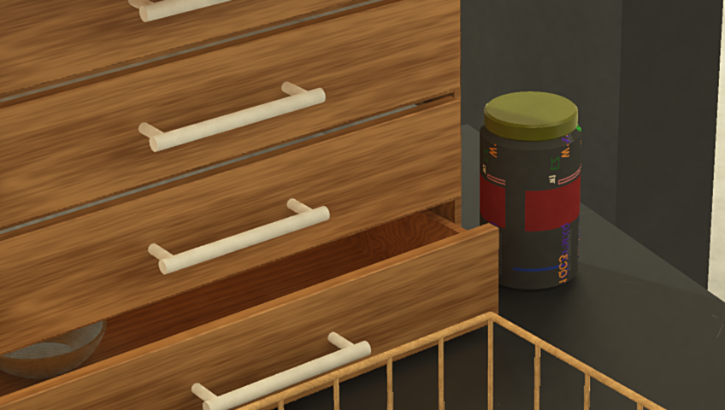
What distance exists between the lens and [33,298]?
1358 millimetres

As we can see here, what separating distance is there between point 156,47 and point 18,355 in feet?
1.047

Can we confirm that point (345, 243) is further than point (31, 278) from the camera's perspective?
Yes

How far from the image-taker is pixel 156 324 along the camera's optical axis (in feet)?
5.207

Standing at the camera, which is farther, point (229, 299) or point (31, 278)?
point (229, 299)

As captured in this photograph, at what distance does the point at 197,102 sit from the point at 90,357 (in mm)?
264

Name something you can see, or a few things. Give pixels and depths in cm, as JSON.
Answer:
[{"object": "jar", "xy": [532, 188], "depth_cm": 159.6}]

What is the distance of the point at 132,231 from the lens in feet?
4.561

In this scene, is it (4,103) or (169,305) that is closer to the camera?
(4,103)

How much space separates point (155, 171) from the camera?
1385 mm

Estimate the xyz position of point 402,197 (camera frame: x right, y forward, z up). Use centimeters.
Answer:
(3.1, 153.8, 0.6)

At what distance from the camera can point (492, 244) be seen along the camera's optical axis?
5.077ft

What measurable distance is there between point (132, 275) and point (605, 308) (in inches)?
16.59

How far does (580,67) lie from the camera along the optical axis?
2.916 meters

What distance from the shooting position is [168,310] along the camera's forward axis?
1.608 m

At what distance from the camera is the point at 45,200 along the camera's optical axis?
1.338 meters

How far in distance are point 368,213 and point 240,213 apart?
0.122m

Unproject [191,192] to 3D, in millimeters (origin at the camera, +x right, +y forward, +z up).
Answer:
(-123, 1411, 9)
